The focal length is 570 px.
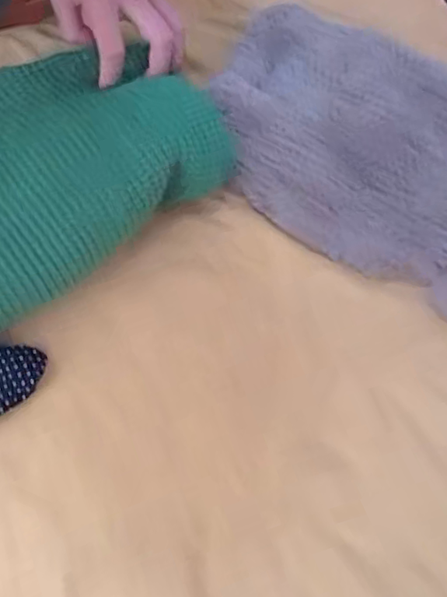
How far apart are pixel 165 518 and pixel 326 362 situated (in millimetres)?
163

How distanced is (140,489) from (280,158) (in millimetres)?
274

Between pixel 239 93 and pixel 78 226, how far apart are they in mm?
179

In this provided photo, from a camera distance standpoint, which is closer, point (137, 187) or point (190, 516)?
point (190, 516)

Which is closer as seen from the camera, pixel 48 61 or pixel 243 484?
pixel 243 484

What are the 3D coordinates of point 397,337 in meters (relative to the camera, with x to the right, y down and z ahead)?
(0.128, 0.028, 0.451)

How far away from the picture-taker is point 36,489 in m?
0.398

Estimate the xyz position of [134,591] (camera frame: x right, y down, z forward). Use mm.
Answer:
(-60, 191, 381)

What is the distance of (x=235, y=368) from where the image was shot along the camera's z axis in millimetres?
442

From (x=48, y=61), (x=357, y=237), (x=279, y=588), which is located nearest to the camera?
(x=279, y=588)

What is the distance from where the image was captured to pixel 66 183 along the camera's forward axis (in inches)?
19.53

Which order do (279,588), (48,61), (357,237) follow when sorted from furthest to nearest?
(48,61)
(357,237)
(279,588)

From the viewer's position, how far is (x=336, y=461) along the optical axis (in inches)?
16.49

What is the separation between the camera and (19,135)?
49.2 cm

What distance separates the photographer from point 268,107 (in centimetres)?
47.9

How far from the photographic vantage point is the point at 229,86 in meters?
0.488

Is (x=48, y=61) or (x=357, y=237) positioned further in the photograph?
(x=48, y=61)

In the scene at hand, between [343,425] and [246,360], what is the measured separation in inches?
3.25

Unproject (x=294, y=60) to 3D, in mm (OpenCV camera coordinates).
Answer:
(60, -210, 503)

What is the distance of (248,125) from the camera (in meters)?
0.469

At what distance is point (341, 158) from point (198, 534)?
0.305 m

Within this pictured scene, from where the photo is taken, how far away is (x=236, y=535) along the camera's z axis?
0.398m

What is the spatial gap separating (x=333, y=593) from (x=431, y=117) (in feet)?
1.197
